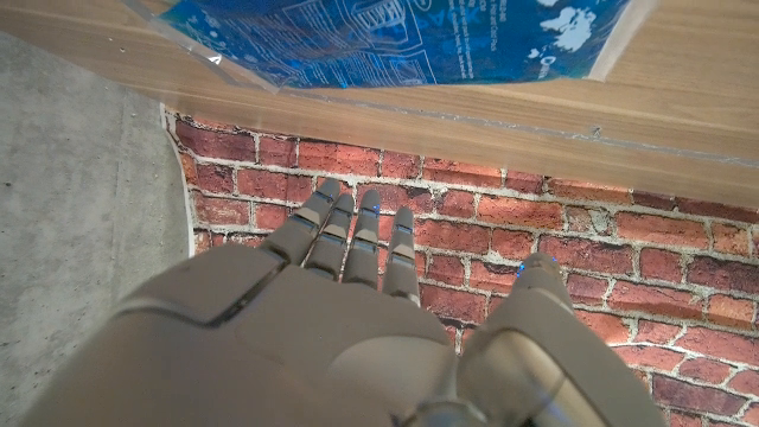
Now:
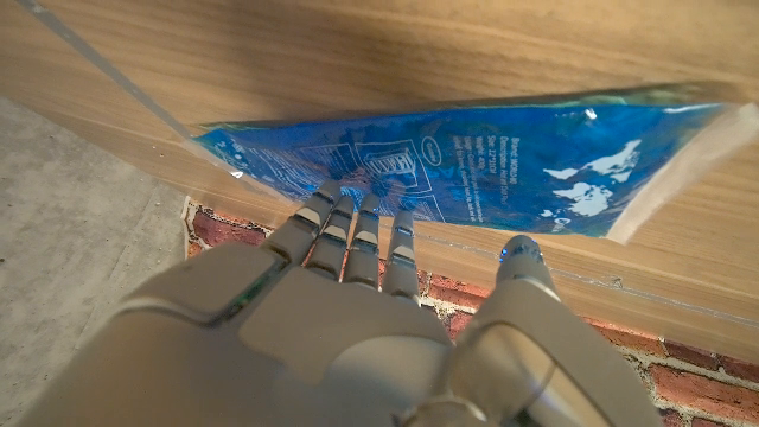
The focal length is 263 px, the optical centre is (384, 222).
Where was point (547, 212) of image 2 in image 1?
[534, 52]
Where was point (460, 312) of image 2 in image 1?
[453, 190]
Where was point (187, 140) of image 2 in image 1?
[152, 20]
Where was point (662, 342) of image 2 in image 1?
[631, 193]
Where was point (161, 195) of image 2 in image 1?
[134, 104]
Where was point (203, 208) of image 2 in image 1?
[181, 116]
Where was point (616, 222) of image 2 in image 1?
[598, 56]
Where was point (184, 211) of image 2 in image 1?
[163, 121]
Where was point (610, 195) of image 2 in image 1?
[593, 18]
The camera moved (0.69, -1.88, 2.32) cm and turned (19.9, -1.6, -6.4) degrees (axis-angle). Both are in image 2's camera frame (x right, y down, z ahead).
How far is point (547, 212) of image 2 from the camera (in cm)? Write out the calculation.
Same point in image 1: (534, 52)
Lens distortion: small, but non-square pixels can throw off triangulation
Depth by eye ≈ 14.8 cm
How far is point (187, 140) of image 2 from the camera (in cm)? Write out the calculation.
Same point in image 1: (152, 20)
Lens distortion: small, but non-square pixels can throw off triangulation
Depth by eye ≈ 23.4 cm
